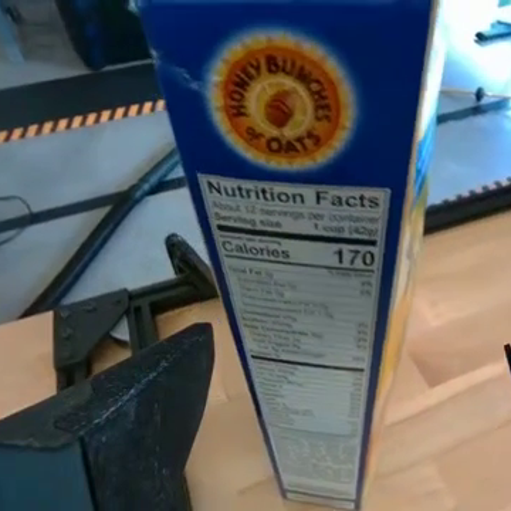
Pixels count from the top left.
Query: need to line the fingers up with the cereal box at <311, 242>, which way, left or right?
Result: Left
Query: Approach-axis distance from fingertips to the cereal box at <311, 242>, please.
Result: Approximately 1.2 cm
